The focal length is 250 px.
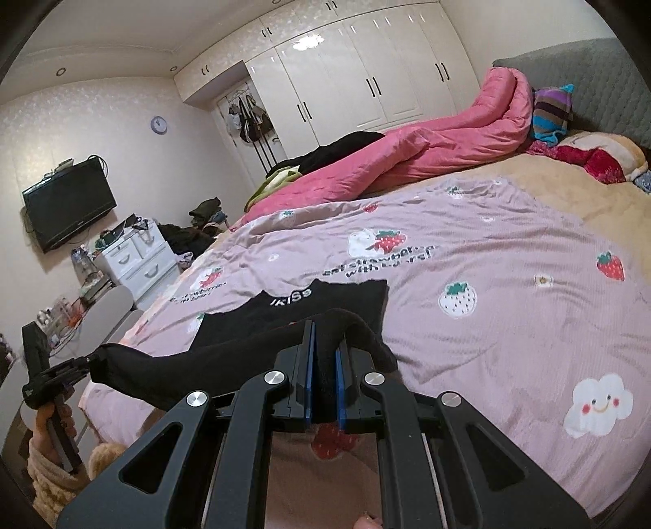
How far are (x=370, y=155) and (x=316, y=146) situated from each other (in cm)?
188.5

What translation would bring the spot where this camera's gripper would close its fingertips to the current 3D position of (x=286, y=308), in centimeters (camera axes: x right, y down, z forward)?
(-7.5, 4.5, 35.4)

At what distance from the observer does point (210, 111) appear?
2.890m

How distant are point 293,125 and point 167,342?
102.93 inches

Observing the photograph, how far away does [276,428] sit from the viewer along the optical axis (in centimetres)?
6.4

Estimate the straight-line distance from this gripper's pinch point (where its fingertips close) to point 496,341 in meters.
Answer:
0.248

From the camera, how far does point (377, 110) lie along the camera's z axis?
87.65 inches

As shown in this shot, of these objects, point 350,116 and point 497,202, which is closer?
point 497,202

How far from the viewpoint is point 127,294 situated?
1.239m

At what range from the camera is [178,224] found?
221.3 cm

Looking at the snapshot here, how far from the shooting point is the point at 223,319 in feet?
1.705

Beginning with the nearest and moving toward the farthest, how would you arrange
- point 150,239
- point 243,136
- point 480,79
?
point 150,239 < point 480,79 < point 243,136

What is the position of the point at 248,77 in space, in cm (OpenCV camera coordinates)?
(-100.0, -253.8, 251.8)

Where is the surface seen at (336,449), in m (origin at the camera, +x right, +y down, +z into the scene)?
(0.013, 0.189, 0.209)

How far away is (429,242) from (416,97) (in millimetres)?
2459

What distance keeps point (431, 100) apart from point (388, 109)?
498mm

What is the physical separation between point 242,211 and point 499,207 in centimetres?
332.5

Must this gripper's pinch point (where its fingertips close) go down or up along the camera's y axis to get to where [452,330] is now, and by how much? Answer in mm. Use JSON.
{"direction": "down", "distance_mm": 47}

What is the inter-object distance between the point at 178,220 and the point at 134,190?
60.0 cm

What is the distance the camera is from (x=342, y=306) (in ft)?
1.371

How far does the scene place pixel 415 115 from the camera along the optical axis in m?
2.179

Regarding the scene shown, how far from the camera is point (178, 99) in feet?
7.545

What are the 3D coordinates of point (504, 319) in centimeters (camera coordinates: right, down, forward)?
(24.0, 6.9, 26.4)

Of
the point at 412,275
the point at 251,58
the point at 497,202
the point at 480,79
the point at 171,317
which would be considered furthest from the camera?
the point at 251,58

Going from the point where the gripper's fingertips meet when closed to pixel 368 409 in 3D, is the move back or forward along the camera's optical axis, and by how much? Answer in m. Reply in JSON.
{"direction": "back", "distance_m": 0.062}

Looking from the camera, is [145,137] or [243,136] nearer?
[145,137]

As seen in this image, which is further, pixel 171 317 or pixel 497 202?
pixel 171 317
